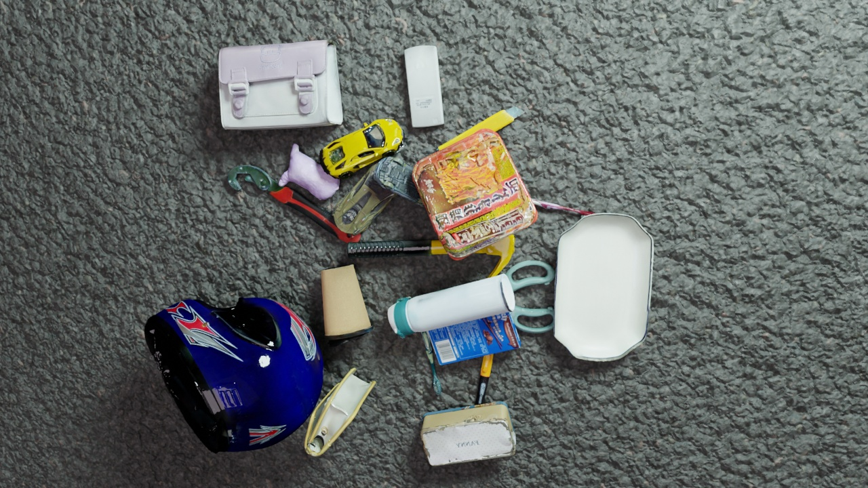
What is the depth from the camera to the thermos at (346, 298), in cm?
114.1
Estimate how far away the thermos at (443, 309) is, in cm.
109.6
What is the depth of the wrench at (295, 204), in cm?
114.9
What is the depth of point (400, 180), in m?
1.060
